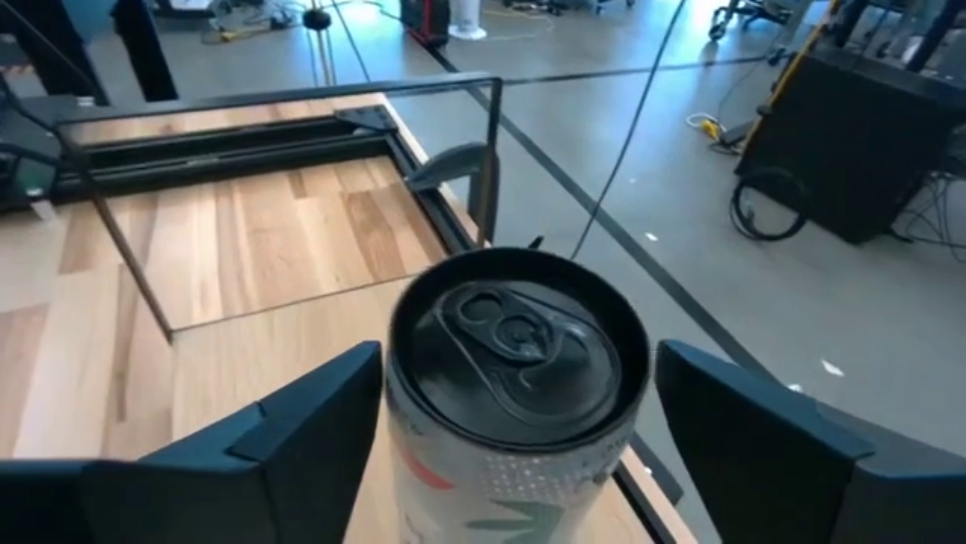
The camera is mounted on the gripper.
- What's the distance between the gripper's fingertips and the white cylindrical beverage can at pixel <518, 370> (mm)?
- 14 millimetres
